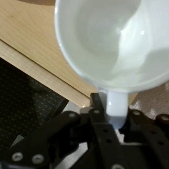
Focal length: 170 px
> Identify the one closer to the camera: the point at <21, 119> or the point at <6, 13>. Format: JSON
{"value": "point at <6, 13>"}
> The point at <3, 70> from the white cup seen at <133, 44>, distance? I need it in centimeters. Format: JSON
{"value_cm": 83.1}
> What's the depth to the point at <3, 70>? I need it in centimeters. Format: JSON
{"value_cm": 85.2}
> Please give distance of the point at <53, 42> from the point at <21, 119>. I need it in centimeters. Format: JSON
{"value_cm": 81.2}
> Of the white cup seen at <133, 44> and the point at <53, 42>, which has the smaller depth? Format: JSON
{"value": "white cup seen at <133, 44>"}
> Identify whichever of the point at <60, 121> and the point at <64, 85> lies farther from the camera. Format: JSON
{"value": "point at <64, 85>"}
